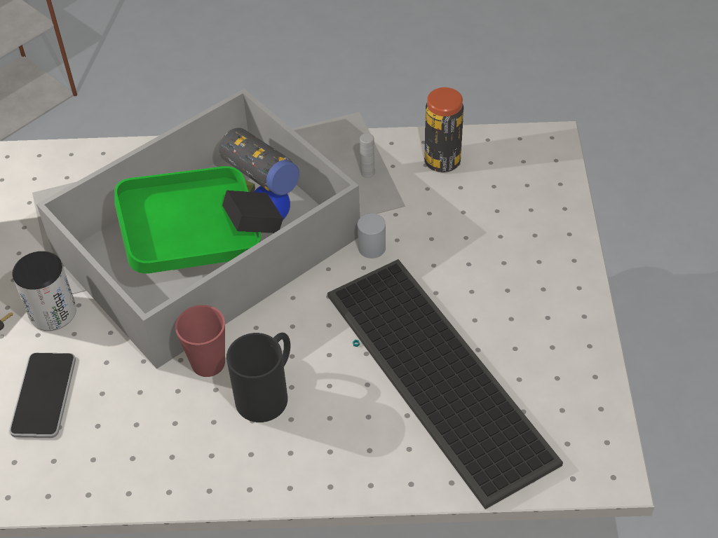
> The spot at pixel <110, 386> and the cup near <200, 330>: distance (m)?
0.16
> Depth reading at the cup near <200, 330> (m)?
1.77
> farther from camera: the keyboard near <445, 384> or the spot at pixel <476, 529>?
spot at pixel <476, 529>
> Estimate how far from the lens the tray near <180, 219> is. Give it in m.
1.85
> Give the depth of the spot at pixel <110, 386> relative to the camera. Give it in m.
1.77
